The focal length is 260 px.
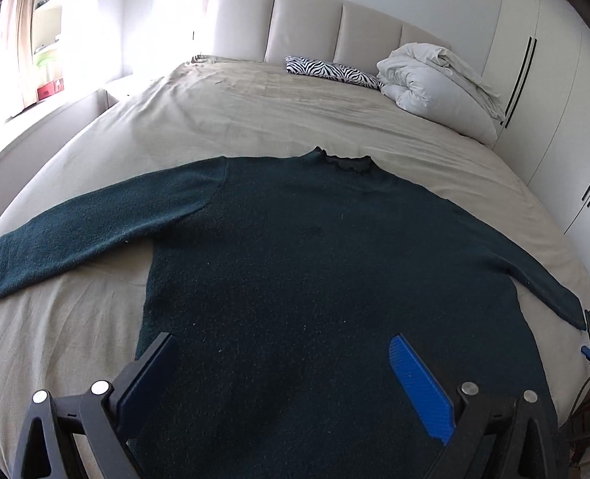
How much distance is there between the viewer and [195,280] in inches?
8.61

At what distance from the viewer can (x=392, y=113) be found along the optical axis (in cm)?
94.6

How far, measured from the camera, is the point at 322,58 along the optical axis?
1425mm

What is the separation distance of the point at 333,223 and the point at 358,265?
0.220 ft

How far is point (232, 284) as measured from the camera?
225 millimetres

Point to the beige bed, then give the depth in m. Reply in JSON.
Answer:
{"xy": [250, 109], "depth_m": 0.605}

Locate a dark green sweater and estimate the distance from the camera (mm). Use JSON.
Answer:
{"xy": [325, 271], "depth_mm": 259}

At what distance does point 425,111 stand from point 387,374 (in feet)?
4.01

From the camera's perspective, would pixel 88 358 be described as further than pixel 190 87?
No

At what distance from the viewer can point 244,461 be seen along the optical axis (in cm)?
12.1

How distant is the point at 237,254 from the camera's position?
25.1 cm

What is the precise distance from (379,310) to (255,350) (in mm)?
127

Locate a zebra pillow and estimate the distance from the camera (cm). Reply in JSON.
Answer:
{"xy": [331, 72], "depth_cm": 127.6}

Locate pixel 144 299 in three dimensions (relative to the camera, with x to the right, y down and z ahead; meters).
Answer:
(-0.135, 0.052, 0.197)

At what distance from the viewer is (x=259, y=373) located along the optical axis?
0.17 meters

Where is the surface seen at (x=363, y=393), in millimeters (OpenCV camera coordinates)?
(57, 122, 172)

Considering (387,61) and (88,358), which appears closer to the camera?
(88,358)

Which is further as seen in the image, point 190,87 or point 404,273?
point 190,87

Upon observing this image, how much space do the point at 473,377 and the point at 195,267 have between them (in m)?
0.32

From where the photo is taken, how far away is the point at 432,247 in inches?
12.91
